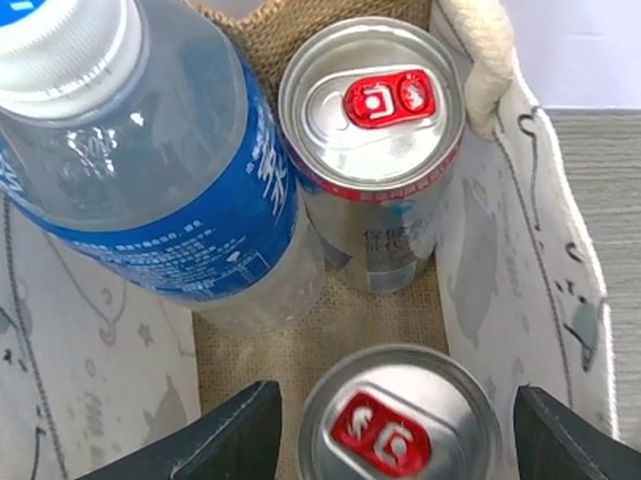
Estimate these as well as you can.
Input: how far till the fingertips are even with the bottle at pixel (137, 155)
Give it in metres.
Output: Roughly 0.019 metres.
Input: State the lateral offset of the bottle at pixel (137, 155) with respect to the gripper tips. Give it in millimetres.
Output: Something like 49 millimetres left.
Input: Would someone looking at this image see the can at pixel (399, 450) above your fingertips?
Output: No.
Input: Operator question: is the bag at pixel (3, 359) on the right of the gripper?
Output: no
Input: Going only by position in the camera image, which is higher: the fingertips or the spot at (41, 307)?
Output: In the camera image, the spot at (41, 307) appears higher than the fingertips.
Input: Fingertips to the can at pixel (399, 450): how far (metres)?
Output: I estimate 0.014 metres.
